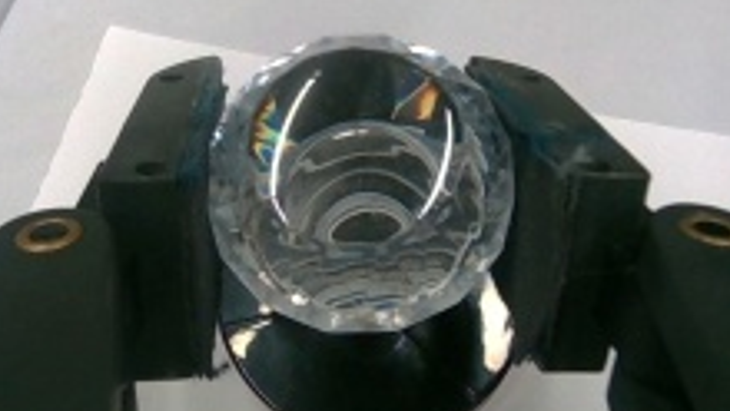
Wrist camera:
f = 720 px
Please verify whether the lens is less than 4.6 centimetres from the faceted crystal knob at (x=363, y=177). no
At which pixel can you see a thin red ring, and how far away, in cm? I'd need a view that shows the thin red ring, and this one doesn't.
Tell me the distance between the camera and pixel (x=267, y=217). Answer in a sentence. The distance from the camera to pixel (x=267, y=217) comes out to 8.7 centimetres.
